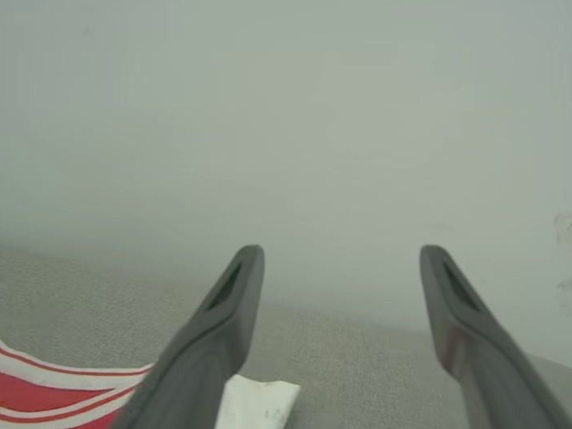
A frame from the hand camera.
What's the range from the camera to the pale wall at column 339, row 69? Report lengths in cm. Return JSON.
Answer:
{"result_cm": 51.9}
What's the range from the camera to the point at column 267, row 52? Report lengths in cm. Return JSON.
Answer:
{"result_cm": 53.7}
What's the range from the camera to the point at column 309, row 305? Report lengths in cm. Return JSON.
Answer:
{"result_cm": 64.0}
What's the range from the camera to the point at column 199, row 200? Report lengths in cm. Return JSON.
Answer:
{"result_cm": 63.0}
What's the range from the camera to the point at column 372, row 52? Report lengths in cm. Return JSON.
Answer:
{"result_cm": 50.3}
